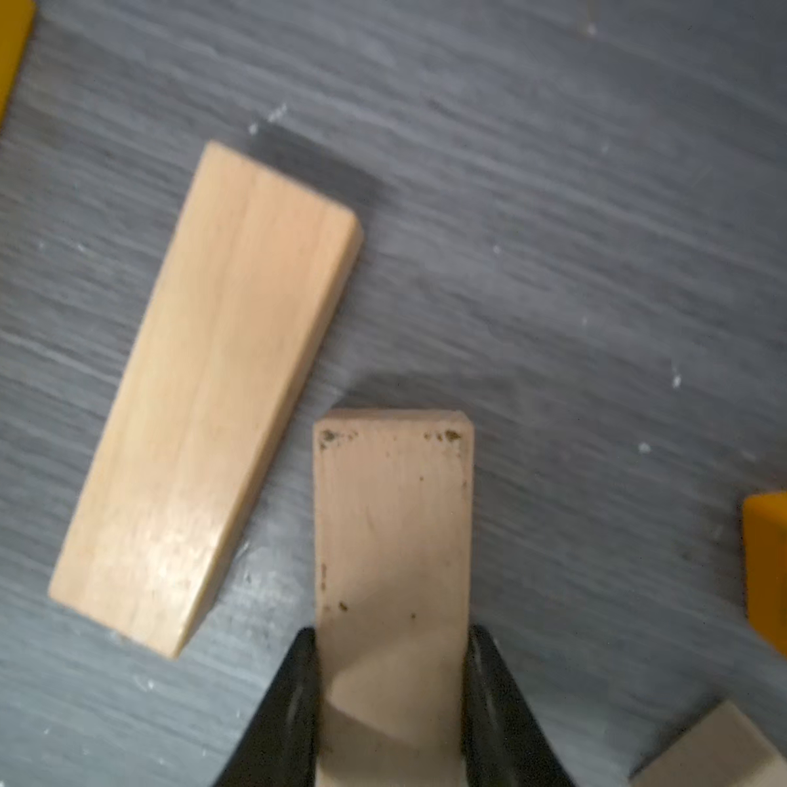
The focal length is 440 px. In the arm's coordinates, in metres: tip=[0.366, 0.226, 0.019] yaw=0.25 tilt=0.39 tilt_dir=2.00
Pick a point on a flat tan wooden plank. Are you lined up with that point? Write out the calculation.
Flat tan wooden plank: at (392, 546)
Where the gripper would land: (402, 647)
Offset right in the picture: about -0.001 m
Offset up in the picture: about 0.026 m
Picture right, in the arm's axes = (cos(yaw), sin(yaw)) = (cos(0.25), sin(0.25)) = (0.969, 0.247)
Picture up, in the arm's axes = (-sin(yaw), cos(yaw)) = (-0.247, 0.969)
Move = offset right * picture right + offset up * picture up = -0.001 * (0.969, 0.247) + 0.026 * (-0.247, 0.969) = (-0.007, 0.025) m
Target = tip + move = (0.366, 0.226) + (-0.007, 0.025) = (0.359, 0.251) m
Distance to move = sqrt((-0.007)^2 + 0.025^2) = 0.026 m
Lined up (within 0.02 m)? 0.026 >= 0.02, so no
